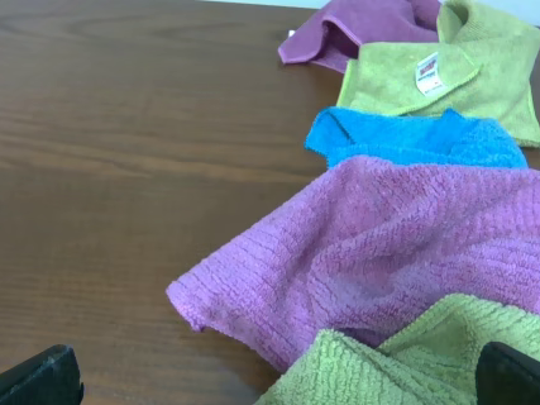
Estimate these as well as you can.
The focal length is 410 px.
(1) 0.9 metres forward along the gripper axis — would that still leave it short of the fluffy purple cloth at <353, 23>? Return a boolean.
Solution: False
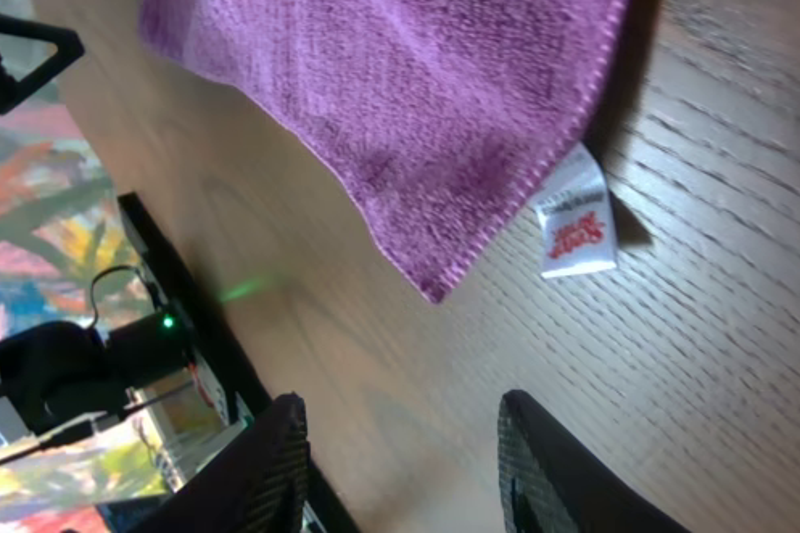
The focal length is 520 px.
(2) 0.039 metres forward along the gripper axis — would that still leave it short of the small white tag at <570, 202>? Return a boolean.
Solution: True
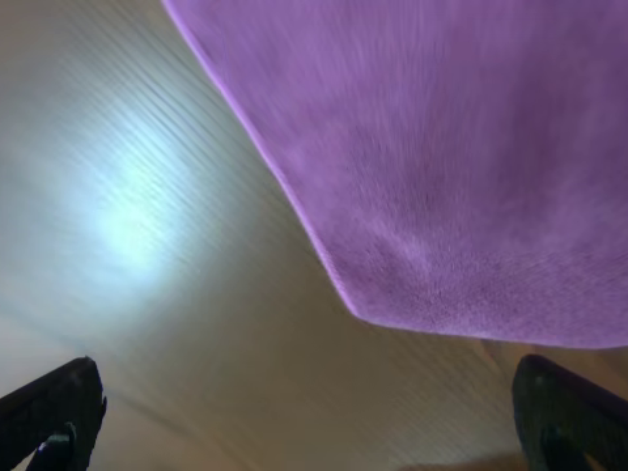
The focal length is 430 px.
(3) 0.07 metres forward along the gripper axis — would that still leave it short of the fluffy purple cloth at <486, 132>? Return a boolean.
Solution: True
